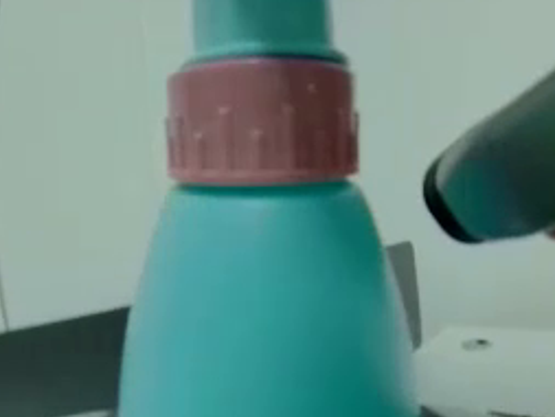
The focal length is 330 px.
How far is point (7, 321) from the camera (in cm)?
43.2
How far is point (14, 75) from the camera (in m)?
0.458
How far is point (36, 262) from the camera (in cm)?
47.2
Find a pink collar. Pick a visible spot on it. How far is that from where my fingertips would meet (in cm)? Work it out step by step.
Where the fingertips would meet: at (282, 398), depth ~ 11.0 cm
Pink collar: at (259, 119), depth ~ 6.2 cm
Ahead = object depth - fingertip depth = 6.2 - 11.0 = -4.8 cm
Right of the fingertips ~ -0.8 cm
Down from the fingertips ~ -7.8 cm
Total distance = sqrt(ahead**2 + right**2 + down**2) = sqrt((-4.8)**2 + (-0.8)**2 + (-7.8)**2) = 9.2 cm
